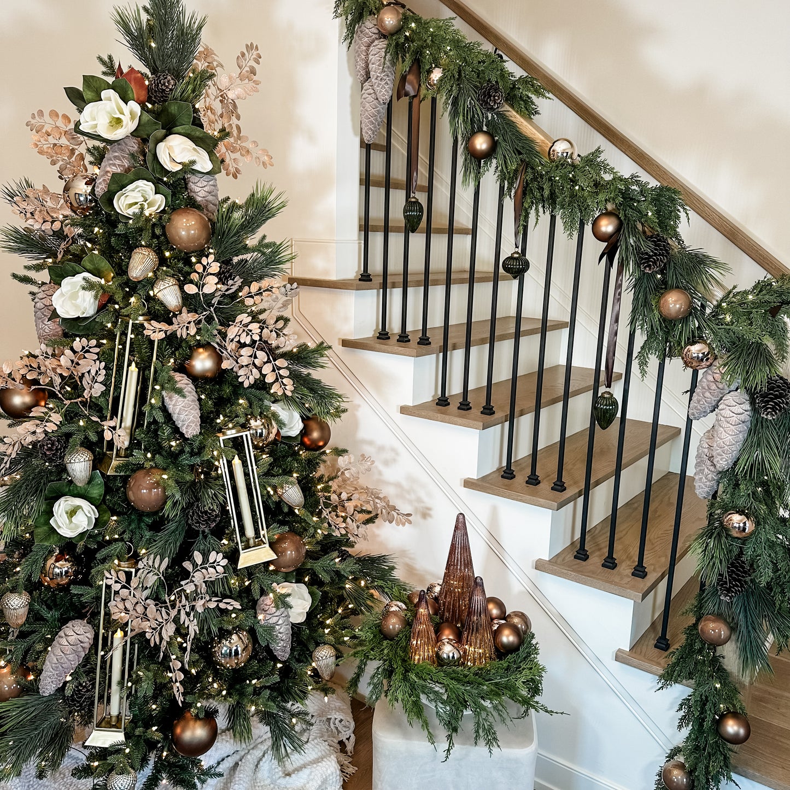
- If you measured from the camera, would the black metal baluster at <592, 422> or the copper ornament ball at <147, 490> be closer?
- That's the copper ornament ball.
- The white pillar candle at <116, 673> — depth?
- The white pillar candle at <116, 673> sits about 233 cm away.
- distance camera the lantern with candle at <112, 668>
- The lantern with candle at <112, 668> sits about 237 cm away.
